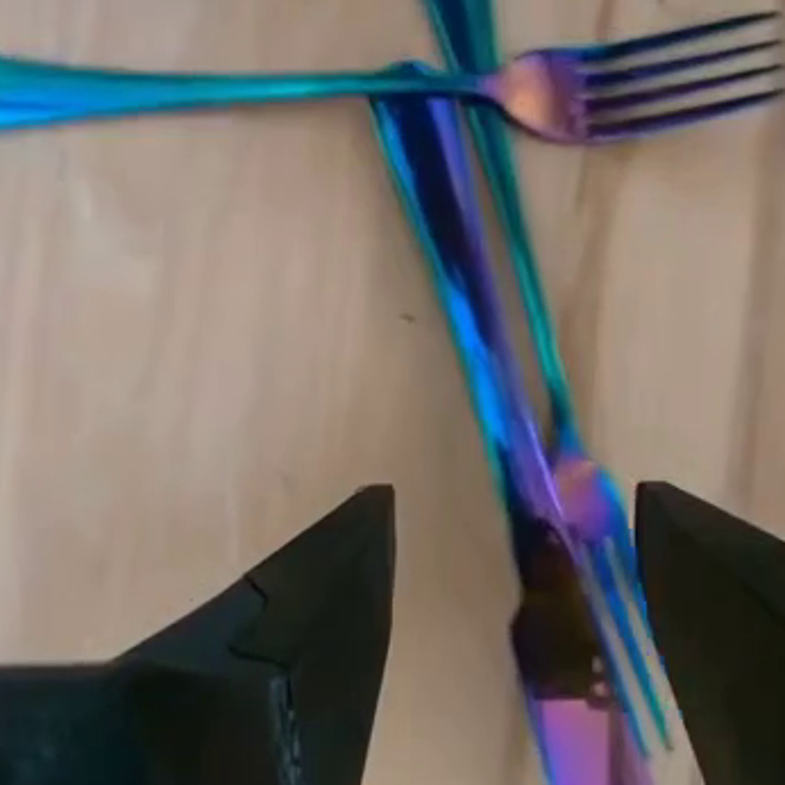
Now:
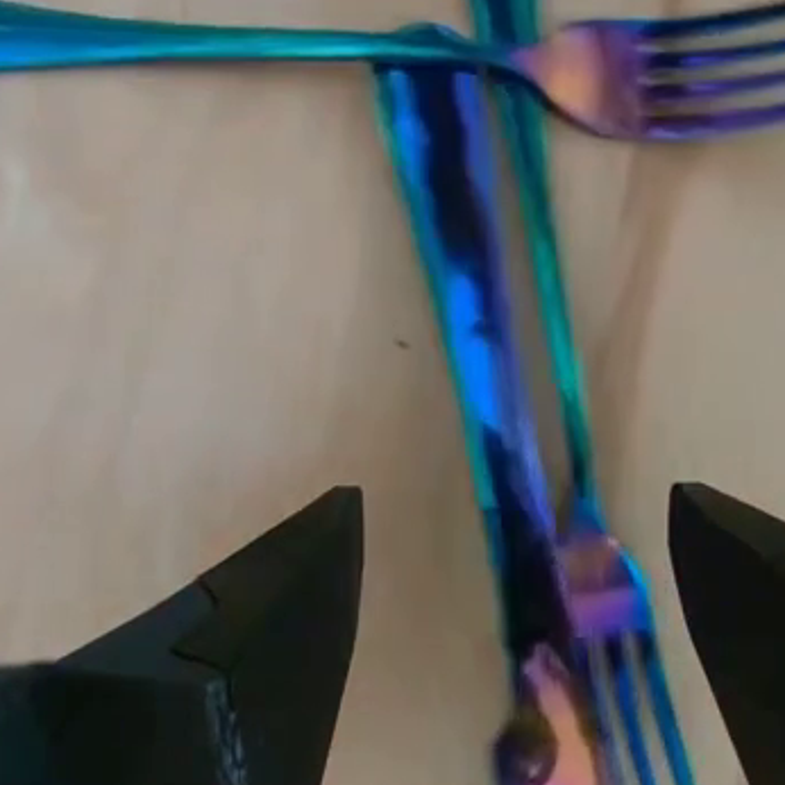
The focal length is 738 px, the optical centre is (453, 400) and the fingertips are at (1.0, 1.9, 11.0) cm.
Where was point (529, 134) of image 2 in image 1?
[497, 145]
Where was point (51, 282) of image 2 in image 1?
[118, 292]
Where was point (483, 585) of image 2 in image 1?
[490, 506]
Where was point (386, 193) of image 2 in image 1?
[386, 201]
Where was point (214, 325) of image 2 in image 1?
[254, 317]
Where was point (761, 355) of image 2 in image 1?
[695, 313]
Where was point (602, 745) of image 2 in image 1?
[591, 623]
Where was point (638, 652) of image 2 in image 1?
[617, 554]
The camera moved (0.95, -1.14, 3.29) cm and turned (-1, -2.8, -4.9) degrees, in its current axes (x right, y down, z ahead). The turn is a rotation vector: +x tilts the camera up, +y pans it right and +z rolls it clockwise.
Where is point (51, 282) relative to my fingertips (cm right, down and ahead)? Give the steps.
In image 1: (118, 292)
Lens distortion: small
With the camera's turn undone = (118, 292) rotated by (1, 2.8, 4.9) degrees = (170, 255)
Shift in x = 170 − 51 = 119 px
Pixels from centre = 170 − 453 = -283 px
Depth = (focal length × move right − pixels from centre × move ahead) ÷ shift = (738 × 0.95 − (-283) × 3.29) ÷ 119 = (701.1 − (-931.07)) ÷ 119 = 1632.17 ÷ 119 = 13.7 cm
Right of the camera = (x − centre x) × depth ÷ focal length = (51 − 453) × 13.7 ÷ 738 = -7.5 cm
Down from the camera = (y − centre y) × depth ÷ focal length = (282 − 400) × 13.7 ÷ 738 = -2.2 cm
From the fingertips = (right, down, depth) − fingertips = (-7.5, -2.2, 13.7) − (1.0, 1.9, 11.0) = (-8.5, -4.1, 2.7) cm
Between the fingers? no
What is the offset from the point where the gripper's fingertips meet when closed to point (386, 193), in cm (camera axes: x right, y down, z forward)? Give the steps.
In image 1: (386, 201)
Lens distortion: small
With the camera's turn undone = (386, 201) rotated by (1, 2.8, 4.9) degrees = (440, 184)
Shift in x = 440 − 386 = 54 px
Pixels from centre = 440 − 453 = -13 px
Depth = (focal length × move right − pixels from centre × move ahead) ÷ shift = (738 × 0.95 − (-13) × 3.29) ÷ 54 = (701.1 − (-42.77)) ÷ 54 = 743.87 ÷ 54 = 13.8 cm
Right of the camera = (x − centre x) × depth ÷ focal length = (386 − 453) × 13.8 ÷ 738 = -1.3 cm
Down from the camera = (y − centre y) × depth ÷ focal length = (193 − 400) × 13.8 ÷ 738 = -3.9 cm
From the fingertips = (right, down, depth) − fingertips = (-1.3, -3.9, 13.8) − (1.0, 1.9, 11.0) = (-2.3, -5.8, 2.8) cm
Between the fingers? no
